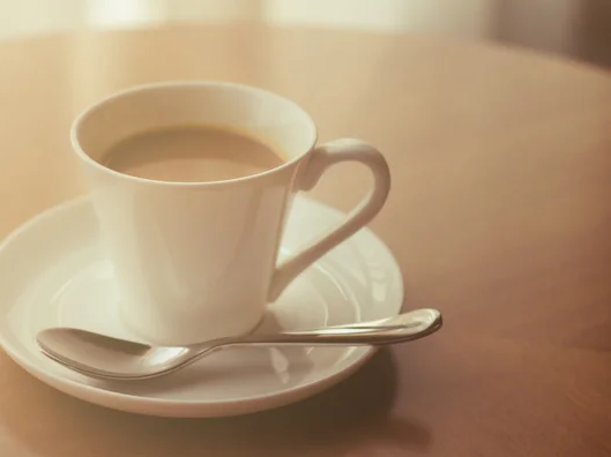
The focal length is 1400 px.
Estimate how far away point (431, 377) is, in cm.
46.4
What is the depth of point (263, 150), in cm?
50.6
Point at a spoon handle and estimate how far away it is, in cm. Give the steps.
Pixel: (360, 331)
Edges: (224, 343), (441, 322)
Size in the image = sqrt((441 - 224)**2 + (343 - 322)**2) = 218 px
Physical size ~ 7.0 cm
Depth = focal length * physical size / size in the image = 1400 * 7.0 / 218 = 45.0 cm
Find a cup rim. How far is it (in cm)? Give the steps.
Pixel: (187, 82)
Edges: (69, 133), (317, 133)
Size in the image = 317 - 69 = 248 px
Physical size ~ 8.4 cm
Depth = focal length * physical size / size in the image = 1400 * 8.4 / 248 = 47.4 cm
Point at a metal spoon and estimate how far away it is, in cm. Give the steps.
Pixel: (179, 357)
Edges: (44, 353), (439, 326)
Size in the image = sqrt((439 - 44)**2 + (353 - 326)**2) = 396 px
Physical size ~ 12.7 cm
Depth = focal length * physical size / size in the image = 1400 * 12.7 / 396 = 44.9 cm
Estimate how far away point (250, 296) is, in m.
0.474
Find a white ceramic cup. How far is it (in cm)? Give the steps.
Pixel: (208, 222)
Edges: (113, 266), (360, 141)
Size in the image = sqrt((360 - 113)**2 + (266 - 141)**2) = 277 px
Physical size ~ 9.3 cm
Depth = focal length * physical size / size in the image = 1400 * 9.3 / 277 = 47.0 cm
